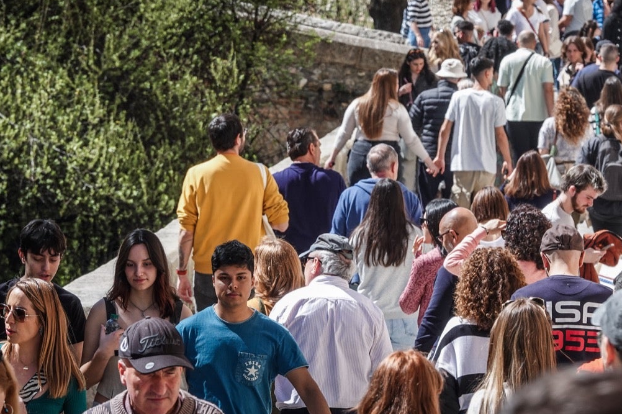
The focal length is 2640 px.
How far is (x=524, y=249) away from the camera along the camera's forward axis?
12427 millimetres

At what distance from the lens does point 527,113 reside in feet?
80.3

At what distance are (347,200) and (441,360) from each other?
602cm

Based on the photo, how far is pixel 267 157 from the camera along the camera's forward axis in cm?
3250

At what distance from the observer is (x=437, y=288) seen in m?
12.7

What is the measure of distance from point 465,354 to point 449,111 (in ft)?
37.5

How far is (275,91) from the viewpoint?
32.6m

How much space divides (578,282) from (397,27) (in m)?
30.8

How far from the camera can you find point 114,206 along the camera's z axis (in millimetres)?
25930

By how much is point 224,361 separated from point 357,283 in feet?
20.3

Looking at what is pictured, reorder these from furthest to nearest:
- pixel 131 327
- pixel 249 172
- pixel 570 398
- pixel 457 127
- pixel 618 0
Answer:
pixel 618 0 > pixel 457 127 > pixel 249 172 > pixel 131 327 > pixel 570 398

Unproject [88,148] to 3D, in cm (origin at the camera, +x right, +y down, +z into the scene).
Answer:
(-219, -58, 2602)

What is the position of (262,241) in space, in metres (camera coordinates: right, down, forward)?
(-0.24, 0.17, 13.28)

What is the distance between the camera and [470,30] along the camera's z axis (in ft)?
102

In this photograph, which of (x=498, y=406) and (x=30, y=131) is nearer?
(x=498, y=406)

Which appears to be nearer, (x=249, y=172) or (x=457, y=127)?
(x=249, y=172)

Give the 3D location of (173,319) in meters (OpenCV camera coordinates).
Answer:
(-0.62, 0.50, 11.87)

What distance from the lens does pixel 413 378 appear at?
8.17 metres

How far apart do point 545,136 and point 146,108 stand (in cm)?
868

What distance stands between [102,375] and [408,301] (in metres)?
3.06

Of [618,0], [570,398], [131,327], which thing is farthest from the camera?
[618,0]

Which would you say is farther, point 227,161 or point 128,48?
point 128,48

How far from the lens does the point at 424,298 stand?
14.2 meters
